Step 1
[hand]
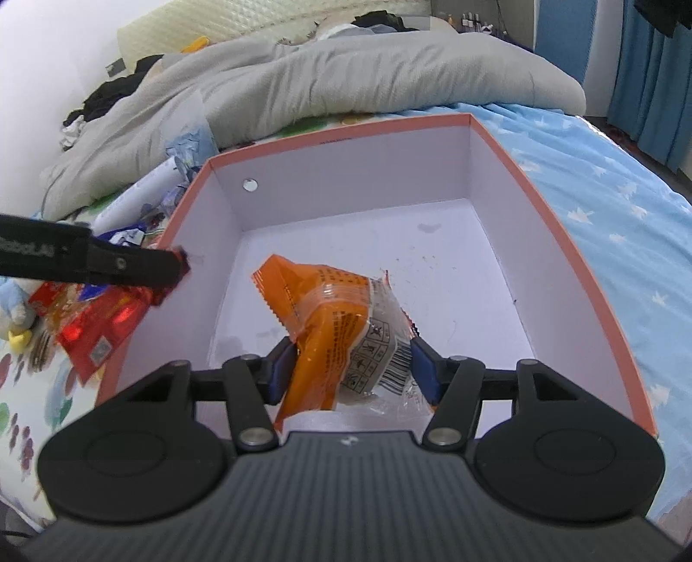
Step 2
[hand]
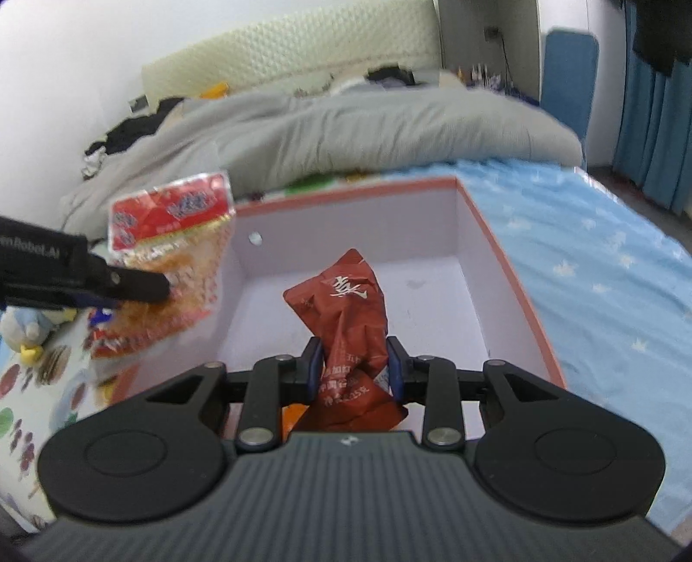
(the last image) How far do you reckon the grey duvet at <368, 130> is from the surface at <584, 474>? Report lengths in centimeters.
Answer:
around 67.4 cm
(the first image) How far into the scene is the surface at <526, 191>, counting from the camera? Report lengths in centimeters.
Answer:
around 21.5 cm
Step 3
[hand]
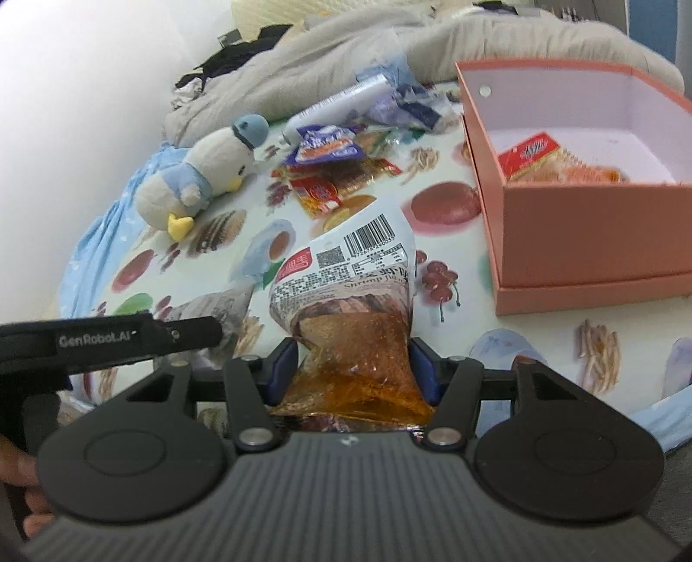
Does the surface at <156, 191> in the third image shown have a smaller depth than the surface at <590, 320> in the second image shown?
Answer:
no
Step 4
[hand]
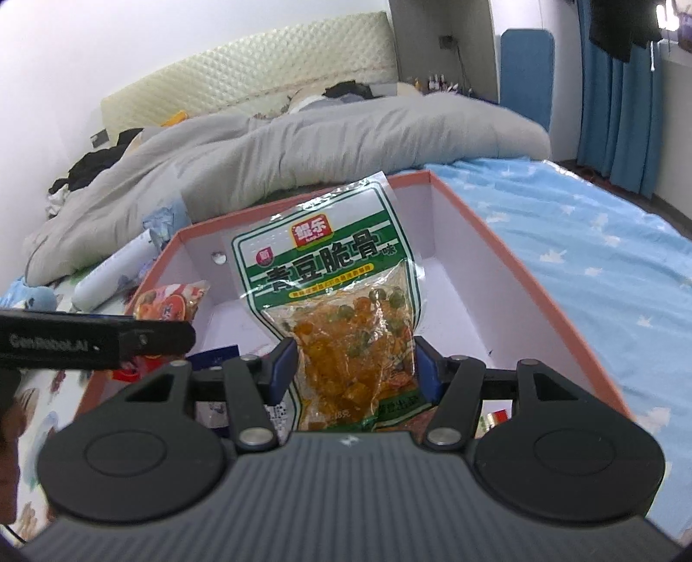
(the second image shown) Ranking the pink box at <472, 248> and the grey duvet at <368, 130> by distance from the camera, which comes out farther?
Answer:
the grey duvet
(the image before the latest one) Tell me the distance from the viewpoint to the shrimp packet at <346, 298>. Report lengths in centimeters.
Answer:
around 15.3 cm
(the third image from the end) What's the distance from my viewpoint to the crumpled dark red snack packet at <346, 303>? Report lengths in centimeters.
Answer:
around 14.4 cm
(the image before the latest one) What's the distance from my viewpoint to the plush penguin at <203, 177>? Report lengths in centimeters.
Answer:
around 46.5 cm
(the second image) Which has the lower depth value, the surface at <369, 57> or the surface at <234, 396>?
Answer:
the surface at <234, 396>
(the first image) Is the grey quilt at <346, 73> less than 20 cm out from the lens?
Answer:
no
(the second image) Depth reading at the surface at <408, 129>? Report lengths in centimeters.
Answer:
around 61.7 cm
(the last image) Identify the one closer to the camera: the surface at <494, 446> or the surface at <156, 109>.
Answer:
the surface at <494, 446>
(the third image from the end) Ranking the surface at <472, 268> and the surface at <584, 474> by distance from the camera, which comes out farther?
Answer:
the surface at <472, 268>
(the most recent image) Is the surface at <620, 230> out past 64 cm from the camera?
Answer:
no
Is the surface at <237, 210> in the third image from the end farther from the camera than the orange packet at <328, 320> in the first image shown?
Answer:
yes
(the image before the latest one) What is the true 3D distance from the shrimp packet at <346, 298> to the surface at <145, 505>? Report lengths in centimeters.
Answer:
around 12.7 cm
